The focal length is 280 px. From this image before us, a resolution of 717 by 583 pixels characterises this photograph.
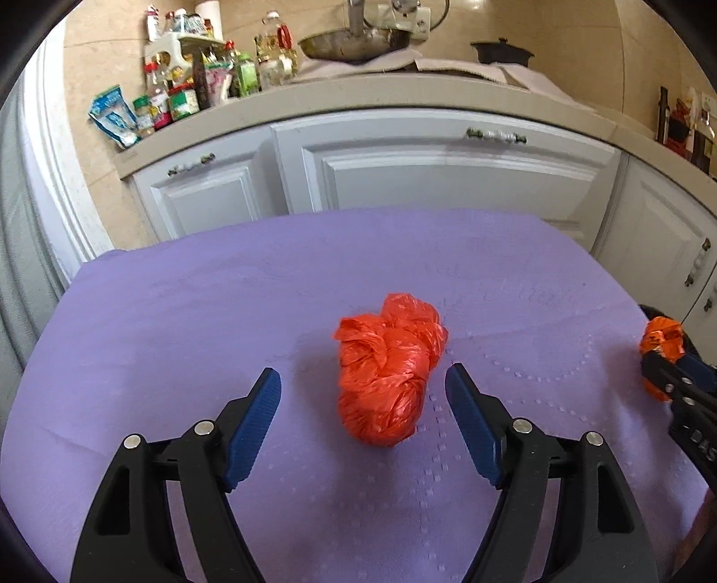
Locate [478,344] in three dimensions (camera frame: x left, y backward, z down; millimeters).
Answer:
(-75, -163, 27)

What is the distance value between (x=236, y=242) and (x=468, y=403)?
27.8 cm

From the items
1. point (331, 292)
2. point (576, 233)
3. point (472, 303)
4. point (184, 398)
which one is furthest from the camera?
point (576, 233)

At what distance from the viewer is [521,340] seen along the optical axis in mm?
160

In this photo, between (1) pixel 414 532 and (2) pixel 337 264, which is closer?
(1) pixel 414 532

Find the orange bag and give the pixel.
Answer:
(663,341)

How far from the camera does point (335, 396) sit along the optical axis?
148 mm

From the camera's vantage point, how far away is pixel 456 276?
0.21m

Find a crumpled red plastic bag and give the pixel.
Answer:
[388,368]

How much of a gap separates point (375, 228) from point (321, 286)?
9.5 cm

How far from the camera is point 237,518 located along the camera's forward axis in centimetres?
9.5

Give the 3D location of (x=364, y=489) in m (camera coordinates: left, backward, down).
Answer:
(-0.001, -0.109, 0.089)

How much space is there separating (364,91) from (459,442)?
0.49 m

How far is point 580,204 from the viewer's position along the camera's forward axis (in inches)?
18.24

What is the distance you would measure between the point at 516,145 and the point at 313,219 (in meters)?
0.41

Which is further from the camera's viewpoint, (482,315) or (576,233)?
(576,233)

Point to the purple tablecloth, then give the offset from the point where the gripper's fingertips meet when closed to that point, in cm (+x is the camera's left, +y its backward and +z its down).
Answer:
(179, 323), offset (15.6, -6.6, -1.6)

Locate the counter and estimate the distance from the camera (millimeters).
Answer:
(314,94), 364 millimeters

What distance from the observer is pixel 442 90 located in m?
0.36

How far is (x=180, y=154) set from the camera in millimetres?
408

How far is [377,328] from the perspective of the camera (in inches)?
5.08
